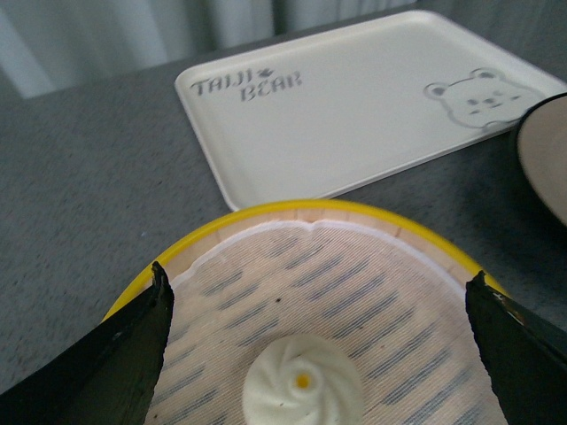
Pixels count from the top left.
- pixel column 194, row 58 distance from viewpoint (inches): 19.7
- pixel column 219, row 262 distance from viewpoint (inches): 9.0
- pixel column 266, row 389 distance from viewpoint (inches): 6.3
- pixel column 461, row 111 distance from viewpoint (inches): 14.9
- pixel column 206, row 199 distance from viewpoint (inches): 12.3
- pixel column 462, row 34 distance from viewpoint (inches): 18.8
